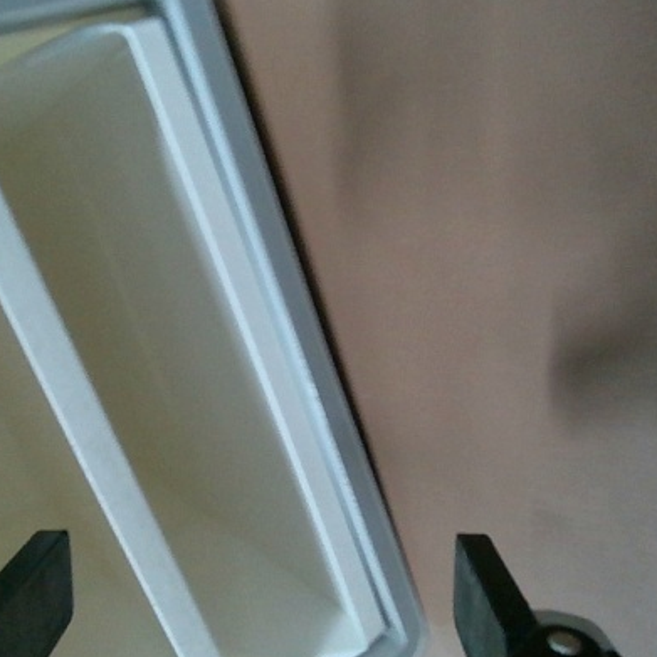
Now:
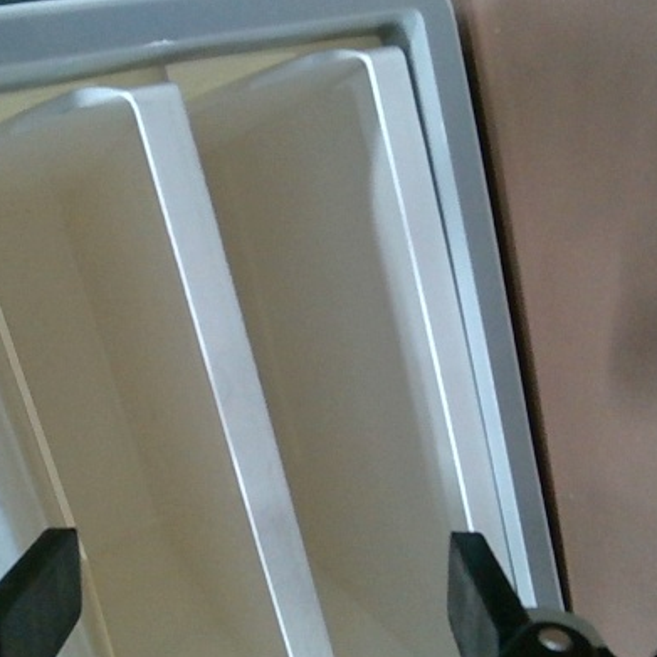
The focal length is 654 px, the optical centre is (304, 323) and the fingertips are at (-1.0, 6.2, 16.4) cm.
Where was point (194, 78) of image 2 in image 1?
out of view
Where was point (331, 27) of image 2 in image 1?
[91, 4]
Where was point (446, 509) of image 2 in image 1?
[278, 448]
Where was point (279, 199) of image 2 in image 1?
[97, 171]
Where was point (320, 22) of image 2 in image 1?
[77, 0]
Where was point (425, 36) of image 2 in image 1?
[180, 7]
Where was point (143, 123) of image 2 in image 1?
out of view
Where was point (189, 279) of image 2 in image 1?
out of view
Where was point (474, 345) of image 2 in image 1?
[271, 296]
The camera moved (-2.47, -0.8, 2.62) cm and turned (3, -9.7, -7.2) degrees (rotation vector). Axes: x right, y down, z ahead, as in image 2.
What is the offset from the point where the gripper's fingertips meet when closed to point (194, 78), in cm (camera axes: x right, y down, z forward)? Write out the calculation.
In image 1: out of view, so can't triangulate
Estimated depth ≈ 17.0 cm
Right of the camera = (x - centre x) × depth / focal length = (194 - 304) × 17.0 / 654 = -2.9 cm
Down from the camera = (y - centre y) × depth / focal length = (78 - 323) × 17.0 / 654 = -6.4 cm
From the fingertips = (right, down, depth) - fingertips = (-2.9, -6.4, 17.0) - (-1.0, 6.2, 16.4) = (-1.9, -12.6, 0.6) cm
Between the fingers? no
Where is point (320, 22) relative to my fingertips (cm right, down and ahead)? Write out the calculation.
In image 1: (77, 0)
Lens distortion: small
With the camera's turn undone = (77, 0) rotated by (-3, 9.7, 7.2) degrees = (236, 35)
Parallax in x = 236 - 320 = -84 px
Pixels from centre = 236 - 304 = -68 px
Depth = (focal length × move right - pixels from centre × move ahead) / parallax = (654 × (-2.47) - (-68) × 2.62) / (-84) = (-1615.38 - (-178.16)) / (-84) = -1437.22 / (-84) = 17.1 cm
Right of the camera = (x - centre x) × depth / focal length = (320 - 304) × 17.1 / 654 = 0.4 cm
Down from the camera = (y - centre y) × depth / focal length = (22 - 323) × 17.1 / 654 = -7.9 cm
From the fingertips = (right, down, depth) - fingertips = (0.4, -7.9, 17.1) - (-1.0, 6.2, 16.4) = (1.4, -14.1, 0.7) cm
Between the fingers? no
